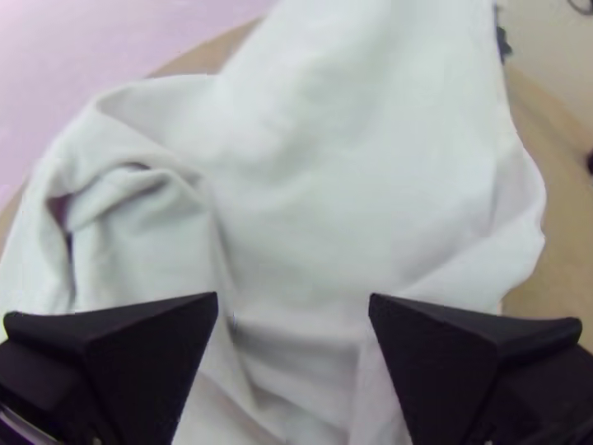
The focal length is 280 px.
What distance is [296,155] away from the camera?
175mm

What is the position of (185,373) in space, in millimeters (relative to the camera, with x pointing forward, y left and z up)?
(79, 36, -49)

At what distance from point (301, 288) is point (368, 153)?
90mm

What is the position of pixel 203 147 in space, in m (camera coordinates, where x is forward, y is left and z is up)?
(0.188, 0.065, 0.053)

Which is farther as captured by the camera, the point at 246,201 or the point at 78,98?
the point at 78,98

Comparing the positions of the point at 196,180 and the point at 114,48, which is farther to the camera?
the point at 114,48

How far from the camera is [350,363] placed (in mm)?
147

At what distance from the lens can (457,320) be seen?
0.061m

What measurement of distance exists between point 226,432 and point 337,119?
0.194 meters

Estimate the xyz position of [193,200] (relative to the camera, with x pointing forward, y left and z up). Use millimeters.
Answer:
(155, 59, 13)

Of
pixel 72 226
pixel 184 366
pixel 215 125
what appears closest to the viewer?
pixel 184 366

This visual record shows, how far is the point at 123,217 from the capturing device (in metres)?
0.146

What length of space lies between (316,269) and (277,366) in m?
0.061

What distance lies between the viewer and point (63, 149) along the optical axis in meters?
0.121

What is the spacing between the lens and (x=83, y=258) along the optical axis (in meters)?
0.135

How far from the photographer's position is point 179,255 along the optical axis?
15.2 cm

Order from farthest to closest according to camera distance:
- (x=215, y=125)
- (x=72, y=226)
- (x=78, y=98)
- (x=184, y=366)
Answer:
(x=78, y=98)
(x=215, y=125)
(x=72, y=226)
(x=184, y=366)

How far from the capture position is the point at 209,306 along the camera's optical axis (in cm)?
9.7

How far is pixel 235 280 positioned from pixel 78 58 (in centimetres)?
40.0

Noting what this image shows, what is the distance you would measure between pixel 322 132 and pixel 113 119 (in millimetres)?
128

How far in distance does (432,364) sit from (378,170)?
123 mm

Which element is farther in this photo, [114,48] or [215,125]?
[114,48]

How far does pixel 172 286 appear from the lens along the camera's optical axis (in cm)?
14.9
